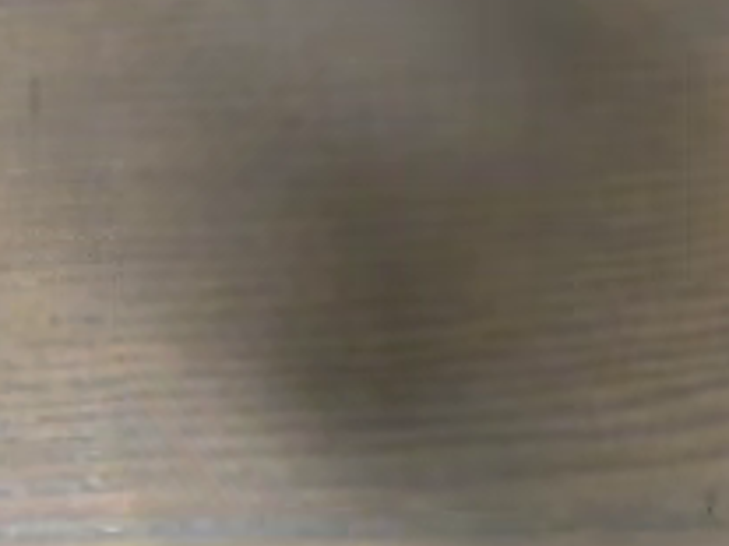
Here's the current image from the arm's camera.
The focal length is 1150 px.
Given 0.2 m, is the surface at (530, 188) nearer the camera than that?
nope
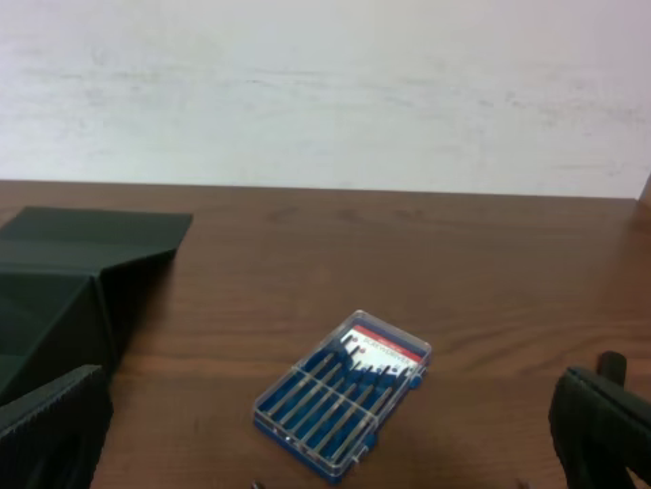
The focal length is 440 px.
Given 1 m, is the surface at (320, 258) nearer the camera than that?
yep
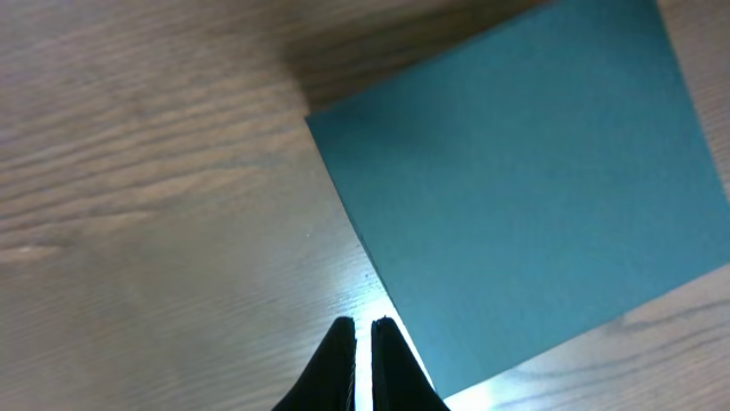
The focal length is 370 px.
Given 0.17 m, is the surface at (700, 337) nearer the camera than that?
nope
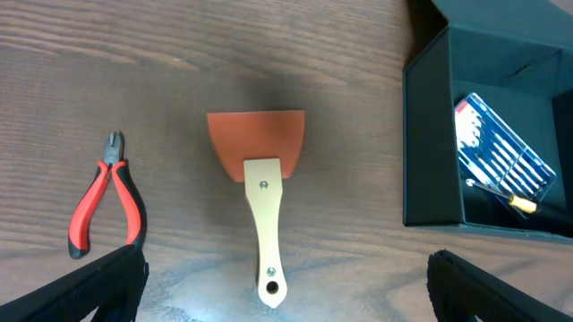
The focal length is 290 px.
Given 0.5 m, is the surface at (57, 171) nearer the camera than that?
yep
